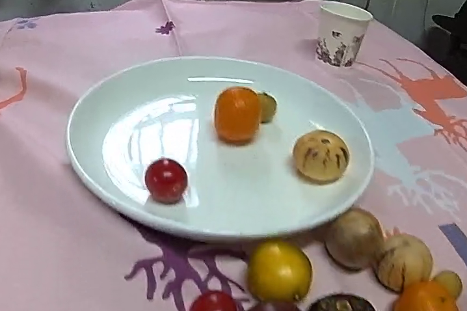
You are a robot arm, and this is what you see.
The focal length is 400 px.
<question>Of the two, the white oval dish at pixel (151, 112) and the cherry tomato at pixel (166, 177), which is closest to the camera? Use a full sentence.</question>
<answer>Of the white oval dish at pixel (151, 112) and the cherry tomato at pixel (166, 177), the camera is closer to the cherry tomato.</answer>
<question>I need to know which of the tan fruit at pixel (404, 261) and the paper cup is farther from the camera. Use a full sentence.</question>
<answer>Measured from the camera, the farther of the tan fruit at pixel (404, 261) and the paper cup is the paper cup.</answer>
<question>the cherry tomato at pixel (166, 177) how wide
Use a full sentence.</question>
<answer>To fit around the cherry tomato at pixel (166, 177), the fingers should spread 1.1 inches.</answer>
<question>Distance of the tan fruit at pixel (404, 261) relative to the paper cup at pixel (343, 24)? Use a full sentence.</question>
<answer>In the real scene, the paper cup at pixel (343, 24) and the tan fruit at pixel (404, 261) are separated by 13.0 inches, point to point.</answer>
